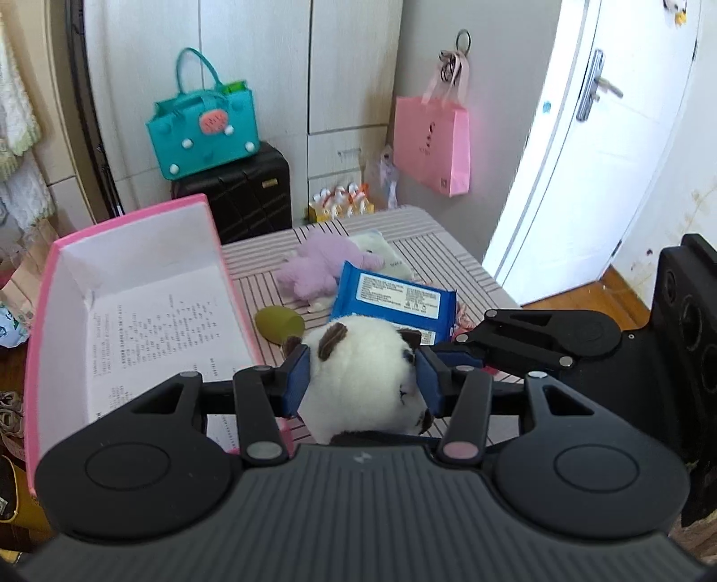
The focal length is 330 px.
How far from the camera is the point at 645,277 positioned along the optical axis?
1.199 meters

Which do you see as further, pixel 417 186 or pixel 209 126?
pixel 417 186

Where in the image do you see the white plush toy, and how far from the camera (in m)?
[358,384], 0.141 m

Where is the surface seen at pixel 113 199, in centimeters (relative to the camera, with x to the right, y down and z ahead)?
(-84.6, -26.2, 89.4)

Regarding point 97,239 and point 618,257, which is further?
point 618,257

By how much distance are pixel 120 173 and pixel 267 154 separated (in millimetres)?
499

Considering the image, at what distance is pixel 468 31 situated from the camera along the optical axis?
0.735 meters

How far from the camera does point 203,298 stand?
36.6 cm

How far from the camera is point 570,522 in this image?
0.034m

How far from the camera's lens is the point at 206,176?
82.8 cm

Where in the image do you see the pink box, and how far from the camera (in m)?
(134,286), 0.356 m

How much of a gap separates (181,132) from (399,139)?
68.9 cm

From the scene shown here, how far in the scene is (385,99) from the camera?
1.149 metres

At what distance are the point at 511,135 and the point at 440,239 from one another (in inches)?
18.20

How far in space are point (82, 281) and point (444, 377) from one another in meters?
0.421

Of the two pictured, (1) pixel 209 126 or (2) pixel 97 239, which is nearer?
(2) pixel 97 239

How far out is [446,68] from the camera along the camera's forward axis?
2.661 ft

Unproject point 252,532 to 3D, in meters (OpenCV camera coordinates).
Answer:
(-0.016, 0.037, 0.036)

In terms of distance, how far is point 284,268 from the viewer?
35.4cm
